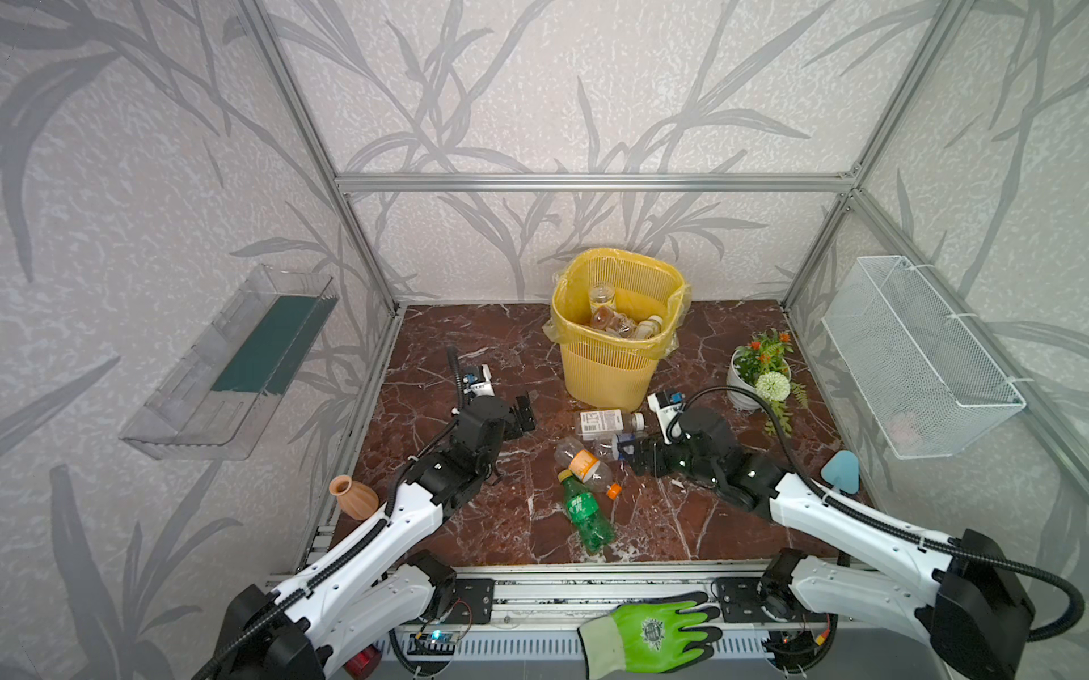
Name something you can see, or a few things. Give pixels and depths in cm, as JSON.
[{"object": "orange white milk tea bottle", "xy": [648, 329], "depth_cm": 92.9}, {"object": "yellow plastic bin liner", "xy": [627, 297], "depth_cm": 99.9}, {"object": "white wire mesh basket", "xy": [921, 389], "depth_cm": 78.9}, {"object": "yellow slatted waste bin", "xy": [605, 369], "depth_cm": 84.3}, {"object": "small terracotta vase", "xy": [352, 495], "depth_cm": 76.8}, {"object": "green circuit board", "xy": [443, 640], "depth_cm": 71.2}]
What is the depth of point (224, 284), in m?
0.69
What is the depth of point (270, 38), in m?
0.74
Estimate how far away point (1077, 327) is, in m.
0.56
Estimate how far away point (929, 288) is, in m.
0.75
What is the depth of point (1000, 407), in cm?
59.8
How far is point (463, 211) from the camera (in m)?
1.03
